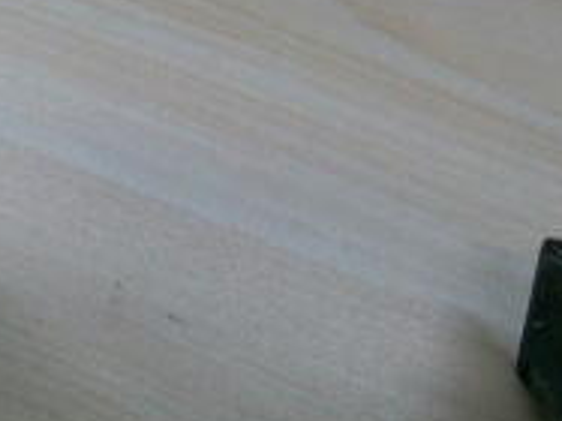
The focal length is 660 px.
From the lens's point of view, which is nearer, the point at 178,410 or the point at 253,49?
the point at 178,410

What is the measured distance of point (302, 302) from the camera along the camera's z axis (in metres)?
0.105

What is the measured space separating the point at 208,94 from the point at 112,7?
0.094 feet

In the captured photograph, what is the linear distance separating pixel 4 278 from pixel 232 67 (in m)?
0.058

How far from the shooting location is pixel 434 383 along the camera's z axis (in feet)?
0.338

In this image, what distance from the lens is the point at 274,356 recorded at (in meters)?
0.100

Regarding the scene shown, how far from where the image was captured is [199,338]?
0.326 ft

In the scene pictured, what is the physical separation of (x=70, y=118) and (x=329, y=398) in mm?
65

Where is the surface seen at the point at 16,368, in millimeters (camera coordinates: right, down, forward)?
(-39, 24, 92)

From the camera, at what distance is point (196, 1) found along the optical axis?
0.434 feet

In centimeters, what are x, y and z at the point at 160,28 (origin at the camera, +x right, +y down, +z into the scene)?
(-2.4, -3.6, 12.7)

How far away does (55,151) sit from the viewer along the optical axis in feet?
0.362

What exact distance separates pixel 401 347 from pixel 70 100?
0.071 meters

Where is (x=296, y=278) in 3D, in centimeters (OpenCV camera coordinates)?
(0.2, 1.1, 10.7)

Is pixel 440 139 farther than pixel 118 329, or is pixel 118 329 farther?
pixel 440 139

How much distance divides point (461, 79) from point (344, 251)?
1.76 inches

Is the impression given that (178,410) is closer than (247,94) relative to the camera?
Yes

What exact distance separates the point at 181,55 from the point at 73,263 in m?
0.047

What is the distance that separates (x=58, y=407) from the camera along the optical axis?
91 millimetres

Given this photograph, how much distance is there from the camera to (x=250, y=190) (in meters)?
0.113

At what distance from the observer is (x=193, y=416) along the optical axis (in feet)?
0.307
